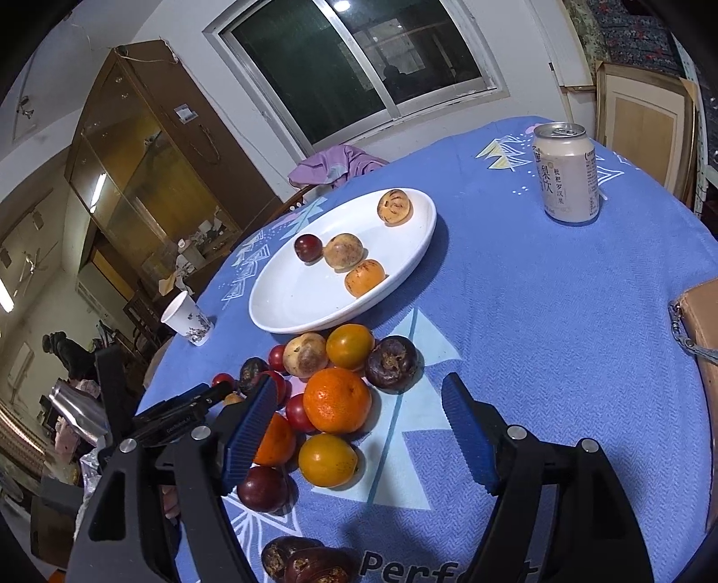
Q: I want to know how far pixel x=538, y=344 is from the camera. Tell me briefly.
A: 6.2 inches.
Q: Taking depth into account, what's the distance between pixel x=450, y=126 and pixel x=492, y=447? Answer in a sentence.
A: The distance is about 56.2 inches.
Q: I'd like to know the distance between pixel x=538, y=344 and pixel x=145, y=190. Tell me briefly.
A: Best guess: 72.7 inches.
Q: Depth of pixel x=450, y=126 from the viewer? Tell me briefly.
A: 42.8 inches from the camera.
Q: Is the distance from the camera to pixel x=366, y=450 greater than the distance to pixel x=145, y=190? Reply YES or NO.
A: NO
Q: Quick one: pixel x=308, y=174 or pixel x=552, y=281, which is farther out from the camera? Answer in a sentence.
A: It's pixel x=308, y=174.
Q: Estimate the distance between the camera and pixel x=492, y=447. Tell me briefly.
A: Maybe 2.6 inches.
